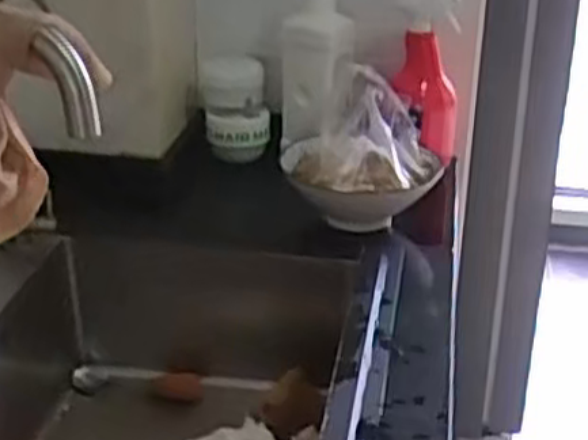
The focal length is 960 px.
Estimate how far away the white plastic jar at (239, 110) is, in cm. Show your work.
Opposite edges: (229, 56), (244, 163)
Real span ≈ 14.6 cm
Apparent span = √((244 − 229)² + (163 − 56)²) = 108 px
Distance from the camera = focal length × real span ÷ apparent span = 960 × 14.6 ÷ 108 = 129.8 cm
